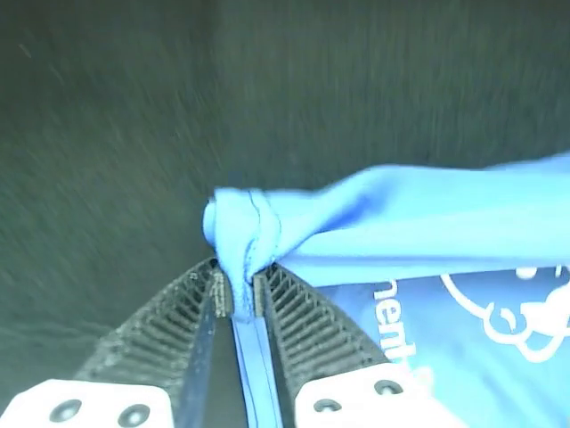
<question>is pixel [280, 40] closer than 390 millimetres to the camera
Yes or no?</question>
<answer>Yes</answer>
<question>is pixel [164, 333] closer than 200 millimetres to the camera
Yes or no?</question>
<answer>Yes</answer>
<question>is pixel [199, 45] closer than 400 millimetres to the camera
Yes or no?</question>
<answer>Yes</answer>
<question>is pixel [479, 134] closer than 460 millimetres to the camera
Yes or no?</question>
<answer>Yes</answer>
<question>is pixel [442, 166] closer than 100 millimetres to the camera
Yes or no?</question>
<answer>No</answer>
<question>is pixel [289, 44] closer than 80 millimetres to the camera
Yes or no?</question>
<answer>No</answer>
